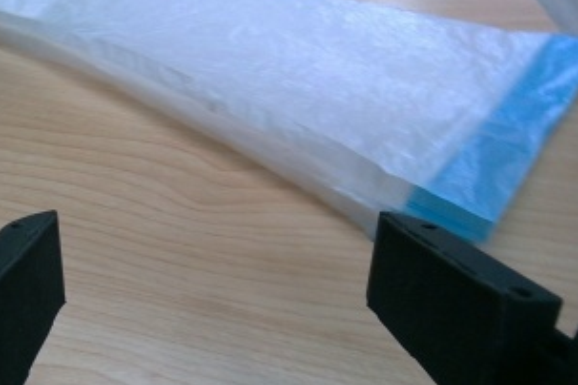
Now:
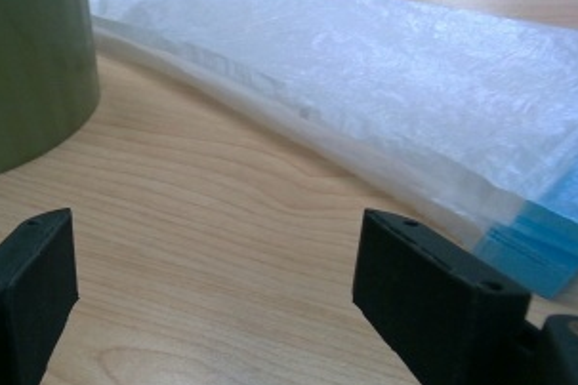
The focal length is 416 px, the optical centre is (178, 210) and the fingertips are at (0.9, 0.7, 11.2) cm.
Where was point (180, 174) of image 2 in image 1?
[89, 175]
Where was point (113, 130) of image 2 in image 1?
[22, 132]
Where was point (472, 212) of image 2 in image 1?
[368, 198]
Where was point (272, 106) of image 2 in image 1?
[182, 101]
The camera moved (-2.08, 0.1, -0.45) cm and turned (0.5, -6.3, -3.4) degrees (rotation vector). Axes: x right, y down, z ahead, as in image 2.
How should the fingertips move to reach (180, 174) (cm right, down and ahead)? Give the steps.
Match in image 1: (89, 175)
Lens distortion: small
With the camera's turn undone = (89, 175) rotated by (-0.5, 6.3, 3.4) degrees = (138, 175)
Parallax in x = 138 − 180 = -42 px
Pixels from centre = 138 − 178 = -40 px
Depth = (focal length × move right − pixels from centre × move ahead) / parallax = (416 × (-2.08) − (-40) × (-0.45)) / (-42) = (-865.28 − 18) / (-42) = -883.28 / (-42) = 21.0 cm
Right of the camera = (x − centre x) × depth / focal length = (180 − 178) × 21.0 / 416 = 0.1 cm
Down from the camera = (y − centre y) × depth / focal length = (174 − 210) × 21.0 / 416 = -1.8 cm
Offset = (right, down, depth) − fingertips = (0.1, -1.8, 21.0) − (0.9, 0.7, 11.2) = (-0.8, -2.5, 9.8) cm
Between the fingers? no
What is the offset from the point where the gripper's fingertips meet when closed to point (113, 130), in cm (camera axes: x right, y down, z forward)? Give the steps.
Match in image 1: (22, 132)
Lens distortion: small
With the camera's turn undone = (22, 132) rotated by (-0.5, 6.3, 3.4) degrees = (77, 131)
Parallax in x = 77 − 113 = -36 px
Pixels from centre = 77 − 178 = -101 px
Depth = (focal length × move right − pixels from centre × move ahead) / parallax = (416 × (-2.08) − (-101) × (-0.45)) / (-36) = (-865.28 − 45.45) / (-36) = -910.73 / (-36) = 25.3 cm
Right of the camera = (x − centre x) × depth / focal length = (113 − 178) × 25.3 / 416 = -4.0 cm
Down from the camera = (y − centre y) × depth / focal length = (130 − 210) × 25.3 / 416 = -4.9 cm
Offset = (right, down, depth) − fingertips = (-4.0, -4.9, 25.3) − (0.9, 0.7, 11.2) = (-4.9, -5.6, 14.1) cm
Between the fingers? no
